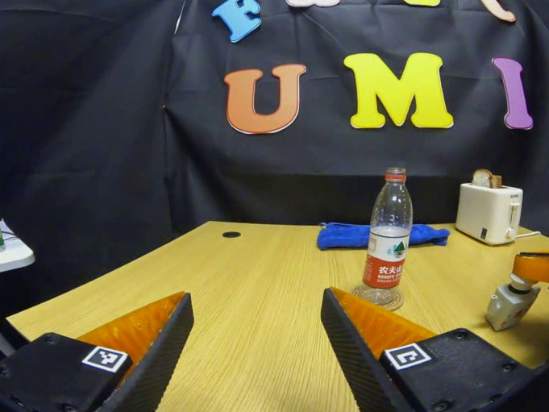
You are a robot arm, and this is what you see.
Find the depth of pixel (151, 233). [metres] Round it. 0.87
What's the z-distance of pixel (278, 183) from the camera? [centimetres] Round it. 82
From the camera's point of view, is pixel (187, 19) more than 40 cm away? yes
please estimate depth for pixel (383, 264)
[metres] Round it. 0.33
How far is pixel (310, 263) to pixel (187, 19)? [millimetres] 1240
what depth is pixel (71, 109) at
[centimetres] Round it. 58
